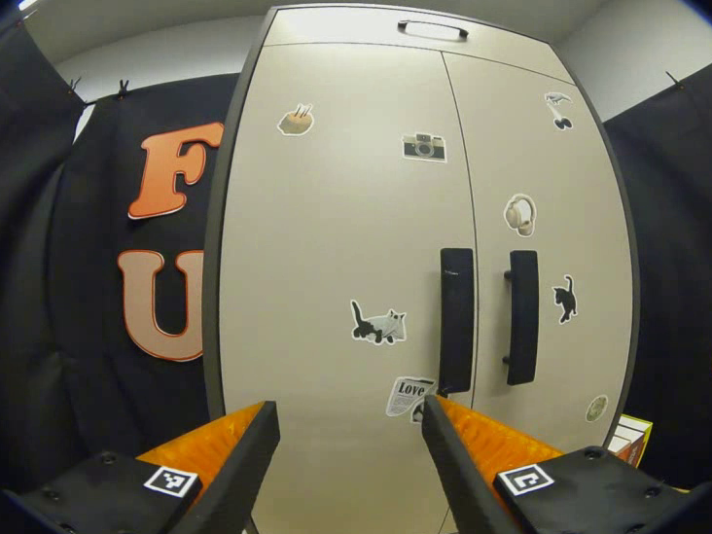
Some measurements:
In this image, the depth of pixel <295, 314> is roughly 0.29m.
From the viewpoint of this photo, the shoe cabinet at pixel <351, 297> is 0.29m away.
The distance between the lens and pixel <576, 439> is 0.28m.
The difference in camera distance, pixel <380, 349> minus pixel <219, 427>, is 0.18m.
